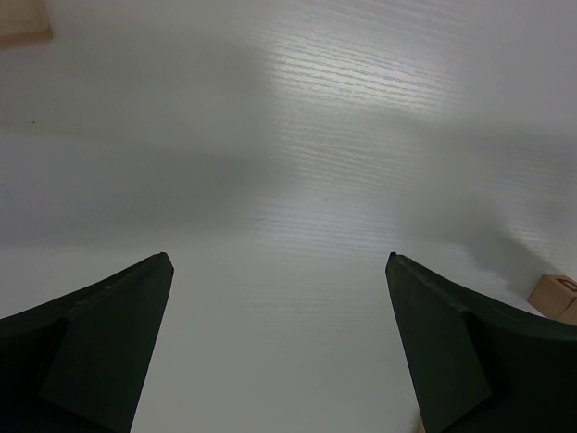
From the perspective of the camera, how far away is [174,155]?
195mm

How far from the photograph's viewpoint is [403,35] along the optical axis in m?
0.191

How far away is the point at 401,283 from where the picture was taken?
12.8cm

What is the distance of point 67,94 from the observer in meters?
0.172

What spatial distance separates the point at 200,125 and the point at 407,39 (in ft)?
0.392

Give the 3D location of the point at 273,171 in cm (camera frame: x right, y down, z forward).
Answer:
(-0.9, -2.6, 21.1)

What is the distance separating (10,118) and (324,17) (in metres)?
0.159

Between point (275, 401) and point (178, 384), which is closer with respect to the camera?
point (178, 384)

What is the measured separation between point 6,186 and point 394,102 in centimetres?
21.1

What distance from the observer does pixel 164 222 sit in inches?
8.33

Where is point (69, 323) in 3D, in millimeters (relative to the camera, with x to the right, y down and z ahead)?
(-50, 24, 83)

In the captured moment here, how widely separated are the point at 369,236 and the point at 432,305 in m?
0.146

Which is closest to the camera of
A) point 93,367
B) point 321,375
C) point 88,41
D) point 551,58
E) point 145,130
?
point 93,367

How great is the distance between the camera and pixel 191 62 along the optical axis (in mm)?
176

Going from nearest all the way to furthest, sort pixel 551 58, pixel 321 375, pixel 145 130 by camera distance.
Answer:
pixel 145 130 → pixel 551 58 → pixel 321 375

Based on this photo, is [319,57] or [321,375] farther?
[321,375]

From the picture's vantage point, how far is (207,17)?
0.169 m

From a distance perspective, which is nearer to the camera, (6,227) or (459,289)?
(459,289)

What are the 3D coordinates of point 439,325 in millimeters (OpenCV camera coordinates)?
(40, 29, 96)

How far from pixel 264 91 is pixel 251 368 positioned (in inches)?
8.08

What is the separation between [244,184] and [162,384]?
6.63 inches

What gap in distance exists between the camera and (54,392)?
0.254 ft

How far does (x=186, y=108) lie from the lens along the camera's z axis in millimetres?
186
